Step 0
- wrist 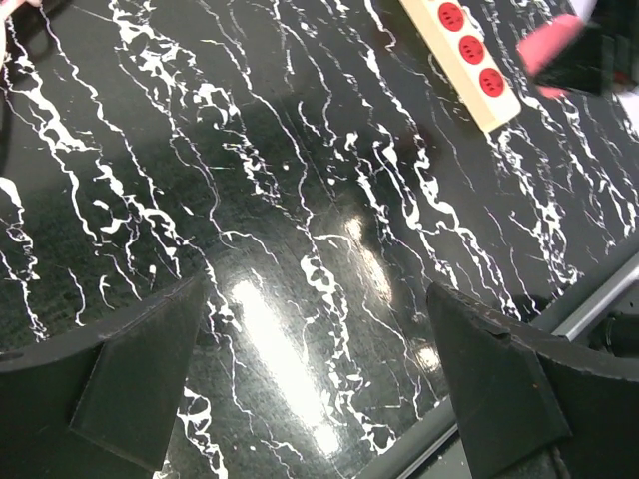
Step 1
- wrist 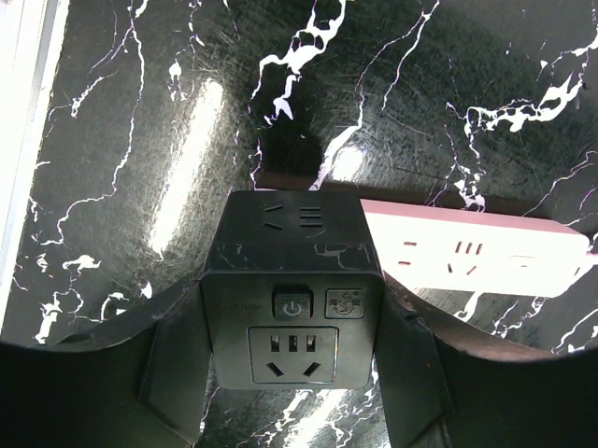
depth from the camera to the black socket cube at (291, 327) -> 12.0 cm
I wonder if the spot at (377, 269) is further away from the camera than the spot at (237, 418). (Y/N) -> N
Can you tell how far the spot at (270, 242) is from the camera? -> 12.6 cm
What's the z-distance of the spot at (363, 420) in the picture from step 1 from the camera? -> 30.5 cm
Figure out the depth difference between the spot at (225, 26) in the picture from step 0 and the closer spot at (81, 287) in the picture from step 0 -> 7.6 cm
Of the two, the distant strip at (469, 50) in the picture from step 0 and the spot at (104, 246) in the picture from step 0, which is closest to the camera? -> the spot at (104, 246) in the picture from step 0
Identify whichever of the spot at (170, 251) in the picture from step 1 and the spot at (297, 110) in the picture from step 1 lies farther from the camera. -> the spot at (170, 251) in the picture from step 1
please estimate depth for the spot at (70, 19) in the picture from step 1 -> 17.1 cm
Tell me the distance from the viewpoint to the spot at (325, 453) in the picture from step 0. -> 35.4 cm
